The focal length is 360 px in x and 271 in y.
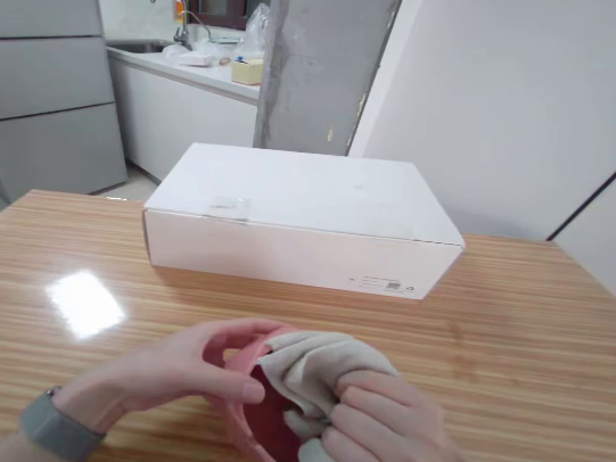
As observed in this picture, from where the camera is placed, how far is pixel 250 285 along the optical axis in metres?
0.459

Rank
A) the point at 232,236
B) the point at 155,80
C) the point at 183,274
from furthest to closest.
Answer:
1. the point at 155,80
2. the point at 183,274
3. the point at 232,236

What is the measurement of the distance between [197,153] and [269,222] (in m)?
0.238

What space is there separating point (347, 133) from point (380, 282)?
15.79 inches

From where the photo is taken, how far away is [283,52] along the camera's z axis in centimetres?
65.9

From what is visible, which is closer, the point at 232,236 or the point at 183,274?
the point at 232,236

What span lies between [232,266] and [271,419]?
0.210 meters

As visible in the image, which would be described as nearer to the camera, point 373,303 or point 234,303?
point 234,303

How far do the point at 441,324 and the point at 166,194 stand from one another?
37.5 centimetres

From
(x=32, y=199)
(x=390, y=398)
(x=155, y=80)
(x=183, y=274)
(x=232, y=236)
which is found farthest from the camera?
(x=155, y=80)

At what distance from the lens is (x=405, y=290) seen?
481 millimetres

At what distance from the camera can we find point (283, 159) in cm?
54.5

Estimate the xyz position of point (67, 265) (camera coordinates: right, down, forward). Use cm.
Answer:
(-30.7, 6.3, 42.6)

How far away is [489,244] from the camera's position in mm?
626

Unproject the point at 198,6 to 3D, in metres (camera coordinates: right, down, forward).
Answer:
(-0.566, -1.586, 1.597)

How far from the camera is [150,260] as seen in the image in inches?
17.43

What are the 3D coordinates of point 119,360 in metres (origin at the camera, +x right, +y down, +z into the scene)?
(-0.138, 0.125, 0.263)

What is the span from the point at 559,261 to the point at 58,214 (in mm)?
755

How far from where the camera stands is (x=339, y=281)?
464 mm

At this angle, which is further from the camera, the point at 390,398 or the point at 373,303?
the point at 373,303

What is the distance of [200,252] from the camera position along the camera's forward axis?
421mm

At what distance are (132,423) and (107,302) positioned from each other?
0.512ft

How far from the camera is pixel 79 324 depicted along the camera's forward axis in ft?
1.224
